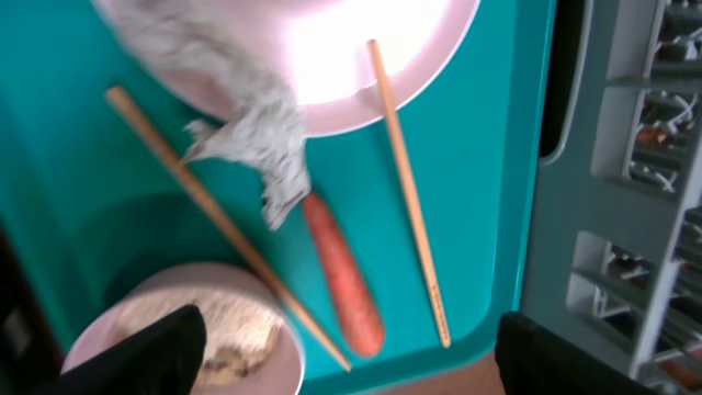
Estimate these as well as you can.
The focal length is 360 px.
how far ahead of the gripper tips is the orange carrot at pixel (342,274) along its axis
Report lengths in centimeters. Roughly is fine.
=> 11
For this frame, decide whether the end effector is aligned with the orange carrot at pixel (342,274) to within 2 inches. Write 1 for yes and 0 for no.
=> 0
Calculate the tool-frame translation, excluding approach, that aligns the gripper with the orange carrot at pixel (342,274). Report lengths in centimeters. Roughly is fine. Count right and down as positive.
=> -1, 7
